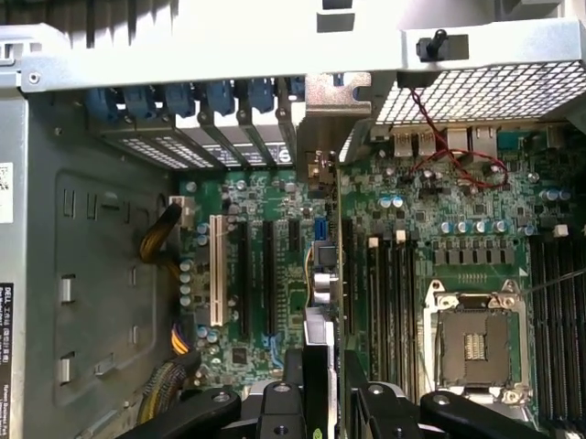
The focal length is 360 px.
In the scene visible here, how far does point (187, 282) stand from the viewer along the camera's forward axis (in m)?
0.288

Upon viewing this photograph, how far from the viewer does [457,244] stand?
280 mm

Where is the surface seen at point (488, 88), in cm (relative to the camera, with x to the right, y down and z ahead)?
(10.6, -7.4, 19.4)

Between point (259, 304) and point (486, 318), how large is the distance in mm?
176

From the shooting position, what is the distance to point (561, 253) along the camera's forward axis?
0.268 m

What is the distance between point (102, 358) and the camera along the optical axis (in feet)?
0.664

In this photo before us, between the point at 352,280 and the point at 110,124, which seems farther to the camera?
the point at 352,280

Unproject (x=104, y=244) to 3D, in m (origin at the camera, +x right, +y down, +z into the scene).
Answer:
(-0.109, 0.012, 0.209)

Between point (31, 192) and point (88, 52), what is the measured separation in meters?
0.065

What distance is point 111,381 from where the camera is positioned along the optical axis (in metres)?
0.211

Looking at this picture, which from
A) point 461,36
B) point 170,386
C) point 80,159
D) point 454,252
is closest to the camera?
point 461,36

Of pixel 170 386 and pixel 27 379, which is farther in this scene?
pixel 170 386

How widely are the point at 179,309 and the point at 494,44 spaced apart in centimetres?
28.1

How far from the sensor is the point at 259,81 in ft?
0.559

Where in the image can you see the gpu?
(339, 265)

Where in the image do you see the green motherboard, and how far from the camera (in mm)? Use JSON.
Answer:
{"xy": [431, 209], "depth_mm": 283}

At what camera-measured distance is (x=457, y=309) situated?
27.4cm

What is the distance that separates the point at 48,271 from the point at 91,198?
48mm

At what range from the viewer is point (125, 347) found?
227 mm
